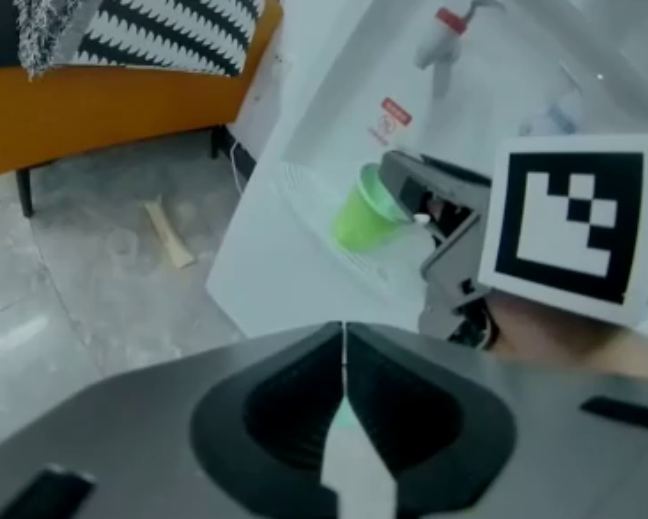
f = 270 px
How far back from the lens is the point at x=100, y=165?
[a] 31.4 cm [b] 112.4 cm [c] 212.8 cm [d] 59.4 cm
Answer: d
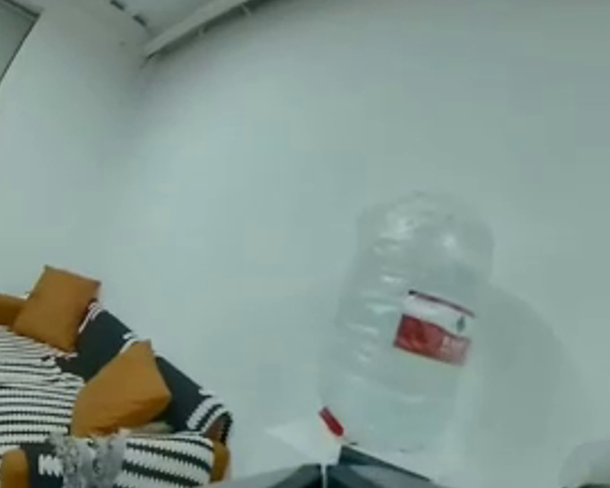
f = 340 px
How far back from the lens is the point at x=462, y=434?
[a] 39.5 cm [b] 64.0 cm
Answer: b
